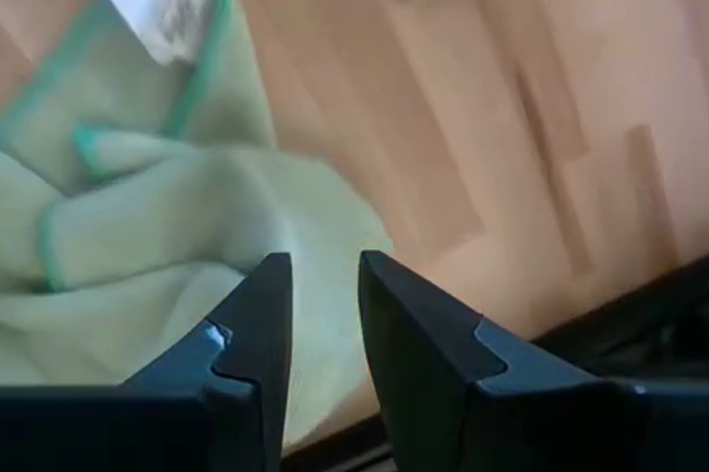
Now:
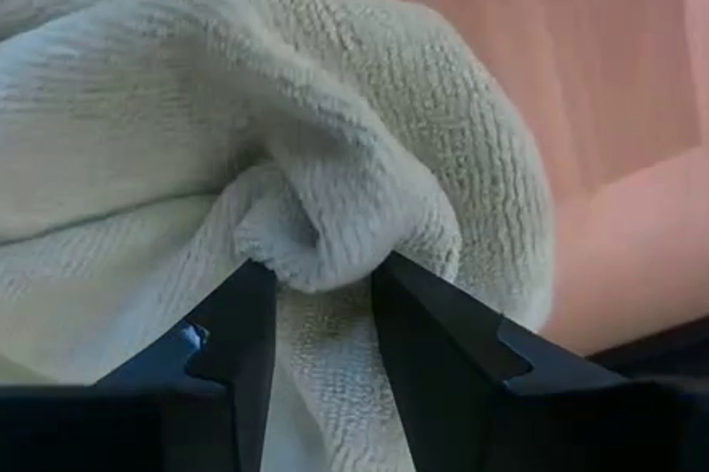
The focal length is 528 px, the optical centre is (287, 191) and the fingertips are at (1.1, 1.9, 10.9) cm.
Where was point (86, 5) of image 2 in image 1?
[169, 160]
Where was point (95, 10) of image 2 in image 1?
[173, 162]
